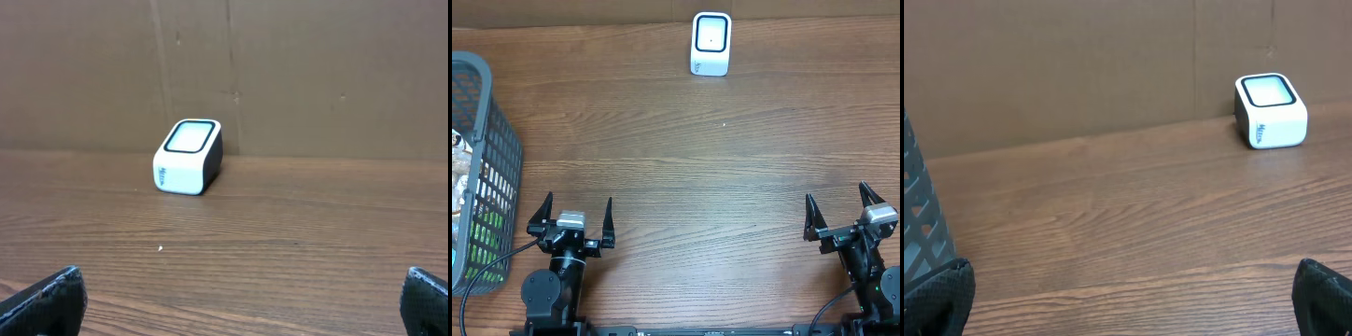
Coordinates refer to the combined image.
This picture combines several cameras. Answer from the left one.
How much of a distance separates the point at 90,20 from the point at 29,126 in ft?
1.052

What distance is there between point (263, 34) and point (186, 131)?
0.703 ft

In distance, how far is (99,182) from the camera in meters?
0.612

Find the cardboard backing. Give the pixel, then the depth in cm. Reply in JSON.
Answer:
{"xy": [376, 67], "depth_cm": 52.8}

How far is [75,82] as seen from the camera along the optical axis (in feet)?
2.345

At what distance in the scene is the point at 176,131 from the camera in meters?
0.582

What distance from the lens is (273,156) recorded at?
638 mm

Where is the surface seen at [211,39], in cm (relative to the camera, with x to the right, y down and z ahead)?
(-2.2, -23.4, 59.0)

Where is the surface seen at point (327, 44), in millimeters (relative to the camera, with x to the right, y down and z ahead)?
(174, -208, 537)

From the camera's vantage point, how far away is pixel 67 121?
765 mm

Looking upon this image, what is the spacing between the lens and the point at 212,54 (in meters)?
0.601

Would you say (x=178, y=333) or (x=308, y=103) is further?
(x=308, y=103)

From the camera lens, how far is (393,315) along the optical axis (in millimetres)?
294

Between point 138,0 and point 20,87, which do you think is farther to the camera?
point 20,87

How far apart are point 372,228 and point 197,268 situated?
0.744 feet

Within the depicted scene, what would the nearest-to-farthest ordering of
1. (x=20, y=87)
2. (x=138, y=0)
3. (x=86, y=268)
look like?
1. (x=86, y=268)
2. (x=138, y=0)
3. (x=20, y=87)

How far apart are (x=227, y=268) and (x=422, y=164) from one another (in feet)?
1.322

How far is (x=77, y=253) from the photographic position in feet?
1.394
